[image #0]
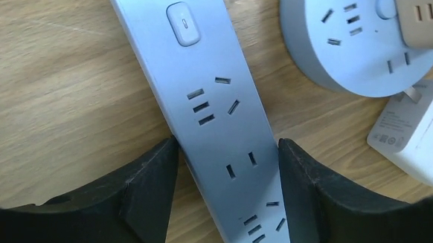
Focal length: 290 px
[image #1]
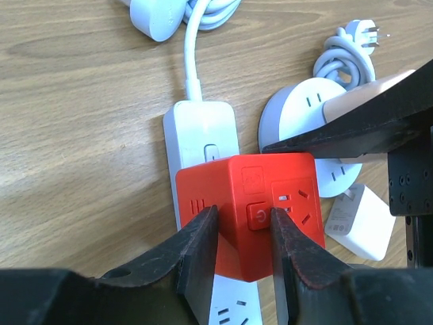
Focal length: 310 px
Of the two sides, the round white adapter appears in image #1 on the right.
